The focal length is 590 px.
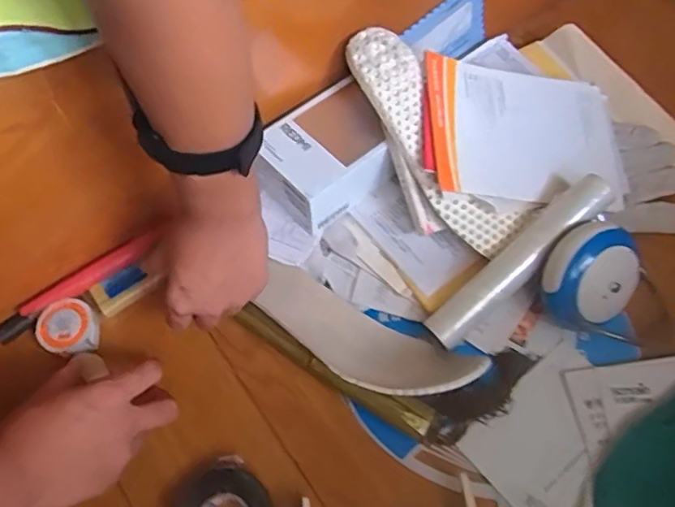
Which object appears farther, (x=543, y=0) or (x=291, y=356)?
(x=543, y=0)

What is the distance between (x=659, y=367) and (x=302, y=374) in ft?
1.03

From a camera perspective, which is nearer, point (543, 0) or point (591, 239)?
point (591, 239)

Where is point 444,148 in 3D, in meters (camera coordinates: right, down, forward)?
(0.096, -0.095, 0.529)

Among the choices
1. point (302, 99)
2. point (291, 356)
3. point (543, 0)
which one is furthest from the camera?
point (543, 0)

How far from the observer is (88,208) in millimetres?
534

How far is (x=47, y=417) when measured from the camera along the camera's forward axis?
15.62 inches

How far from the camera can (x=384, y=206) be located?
0.60 meters

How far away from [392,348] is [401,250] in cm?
9.5

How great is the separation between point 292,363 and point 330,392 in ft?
0.15

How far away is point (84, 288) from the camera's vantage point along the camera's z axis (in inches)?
22.06

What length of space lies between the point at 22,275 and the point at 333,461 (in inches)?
12.84

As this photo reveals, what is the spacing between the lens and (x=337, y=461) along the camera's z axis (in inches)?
19.69

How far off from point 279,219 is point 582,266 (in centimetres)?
28.2

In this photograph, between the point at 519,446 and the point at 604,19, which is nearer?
the point at 519,446

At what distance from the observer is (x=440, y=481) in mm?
482

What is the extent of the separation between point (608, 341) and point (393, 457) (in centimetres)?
21.7

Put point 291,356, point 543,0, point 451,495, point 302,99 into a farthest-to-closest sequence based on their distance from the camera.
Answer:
1. point 543,0
2. point 302,99
3. point 291,356
4. point 451,495

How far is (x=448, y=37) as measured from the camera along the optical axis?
2.287 feet

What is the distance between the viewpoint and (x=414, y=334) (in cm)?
54.1

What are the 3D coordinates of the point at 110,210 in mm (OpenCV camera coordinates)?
(-211, -40, 548)

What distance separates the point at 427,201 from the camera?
54.0cm

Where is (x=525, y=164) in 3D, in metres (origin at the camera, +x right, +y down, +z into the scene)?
(0.179, -0.085, 0.561)
